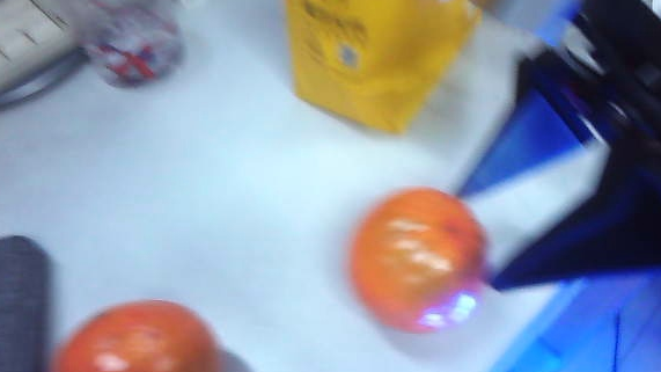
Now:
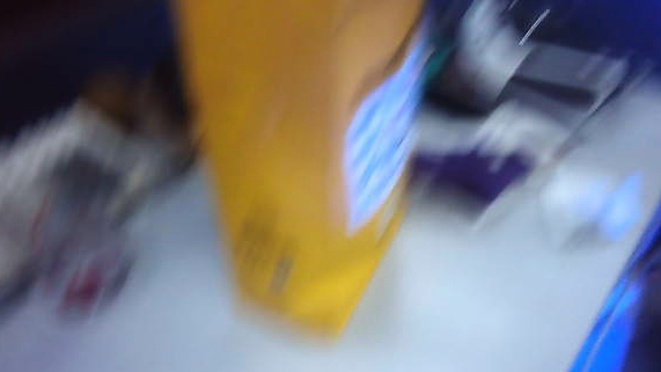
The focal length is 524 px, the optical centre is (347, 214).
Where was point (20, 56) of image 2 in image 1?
out of view
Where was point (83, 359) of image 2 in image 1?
[138, 133]
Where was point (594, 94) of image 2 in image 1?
out of view
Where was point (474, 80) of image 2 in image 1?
out of view
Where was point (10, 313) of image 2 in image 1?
[63, 84]
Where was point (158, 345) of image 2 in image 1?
[212, 127]
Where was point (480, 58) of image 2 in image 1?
out of view
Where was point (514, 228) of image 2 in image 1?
hidden
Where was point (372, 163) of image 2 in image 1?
out of view
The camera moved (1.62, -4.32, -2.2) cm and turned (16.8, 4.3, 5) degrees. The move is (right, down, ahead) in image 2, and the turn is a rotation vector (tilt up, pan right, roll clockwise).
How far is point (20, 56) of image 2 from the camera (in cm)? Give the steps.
Same point in image 1: out of view, so can't triangulate
Depth by eye ≈ 45.4 cm
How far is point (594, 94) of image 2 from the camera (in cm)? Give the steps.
Same point in image 1: out of view, so can't triangulate
Depth by eye ≈ 54.7 cm
